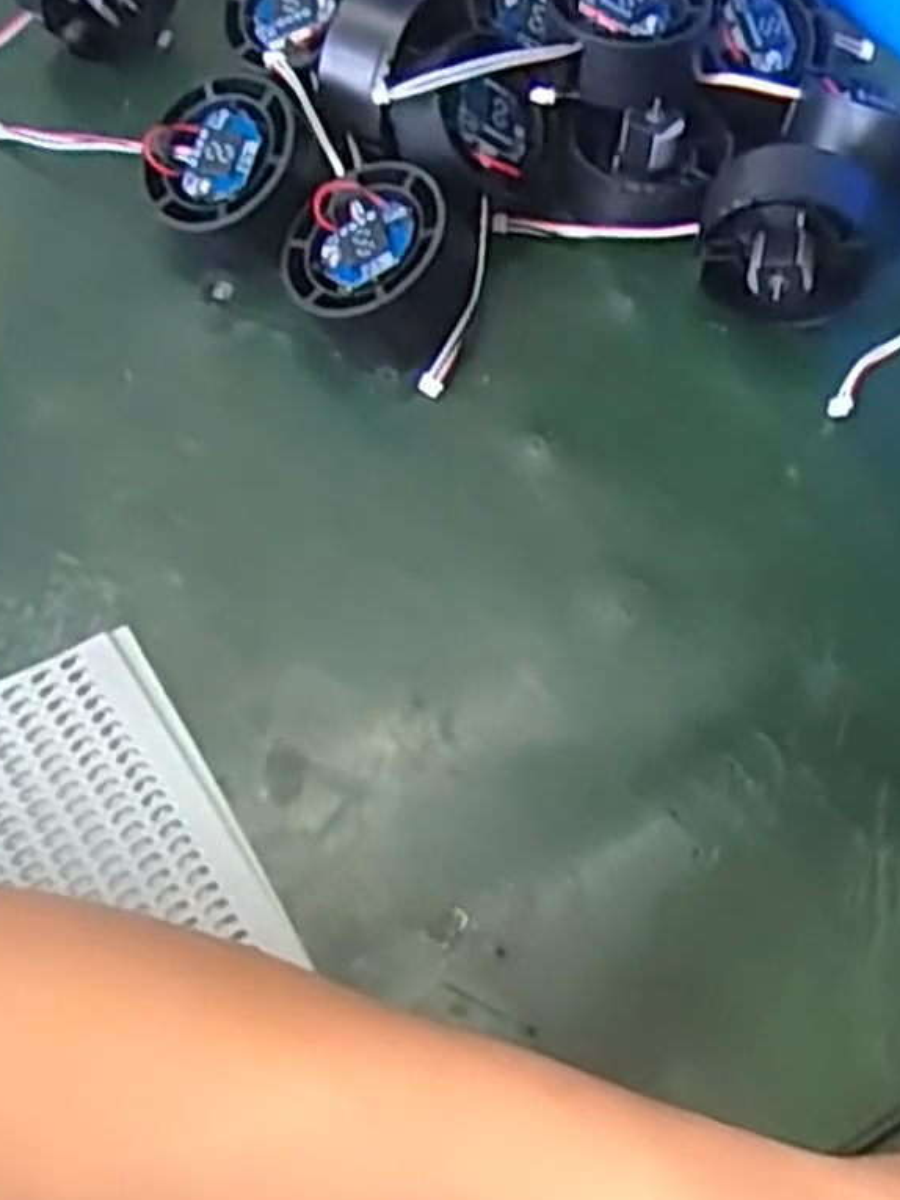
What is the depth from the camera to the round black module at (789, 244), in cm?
38.9
